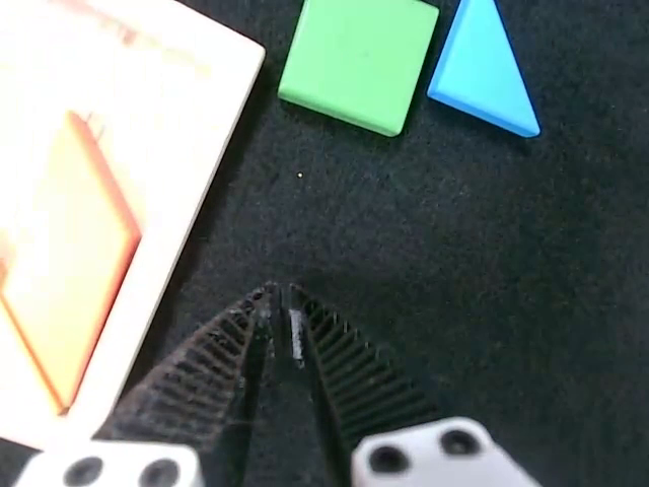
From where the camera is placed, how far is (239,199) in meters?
0.13

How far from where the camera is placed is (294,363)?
13.7 centimetres

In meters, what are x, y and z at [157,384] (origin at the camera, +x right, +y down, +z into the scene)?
(-0.032, 0.029, 0.092)

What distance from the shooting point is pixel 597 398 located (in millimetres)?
156

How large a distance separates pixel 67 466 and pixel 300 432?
8.0cm

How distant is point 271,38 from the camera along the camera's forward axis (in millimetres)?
129

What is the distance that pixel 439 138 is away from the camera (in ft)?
0.46

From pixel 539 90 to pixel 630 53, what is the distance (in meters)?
0.03

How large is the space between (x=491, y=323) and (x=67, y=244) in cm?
12.5

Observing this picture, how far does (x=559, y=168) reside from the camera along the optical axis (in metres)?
0.15

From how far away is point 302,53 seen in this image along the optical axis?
0.12m

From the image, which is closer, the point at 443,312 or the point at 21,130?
the point at 21,130

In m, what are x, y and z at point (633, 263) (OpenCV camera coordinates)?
(0.105, 0.009, 0.154)

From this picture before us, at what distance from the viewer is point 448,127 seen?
0.14 metres

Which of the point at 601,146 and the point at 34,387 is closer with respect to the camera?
the point at 34,387

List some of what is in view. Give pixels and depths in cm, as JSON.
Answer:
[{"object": "blue triangle", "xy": [482, 74], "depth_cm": 13.0}, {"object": "green square", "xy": [360, 61], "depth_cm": 12.5}]
